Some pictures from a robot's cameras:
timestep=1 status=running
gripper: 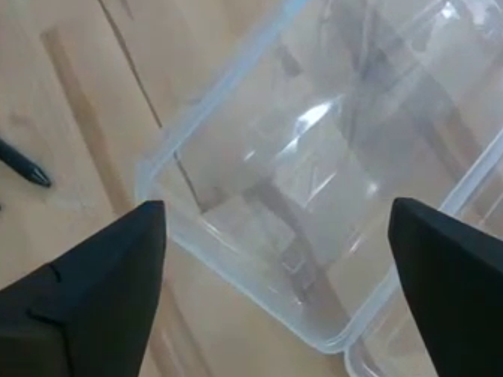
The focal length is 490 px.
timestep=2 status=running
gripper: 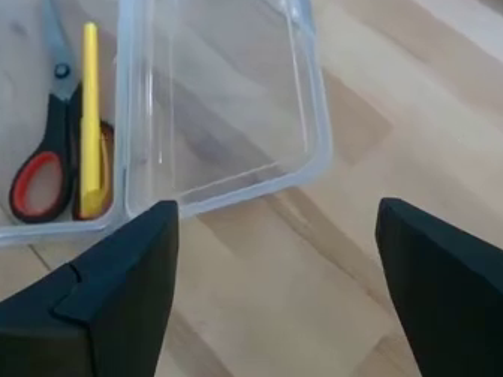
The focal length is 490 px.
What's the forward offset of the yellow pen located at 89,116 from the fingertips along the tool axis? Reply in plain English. For the fingertips to be even with the yellow pen located at 89,116, the arm must advance 0.204 m.
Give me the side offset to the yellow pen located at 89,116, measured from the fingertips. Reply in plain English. To line the gripper up with the yellow pen located at 89,116, it needs to move 0.110 m left.
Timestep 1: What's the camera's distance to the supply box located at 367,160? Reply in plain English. The distance between the camera and the supply box located at 367,160 comes out to 0.263 m.
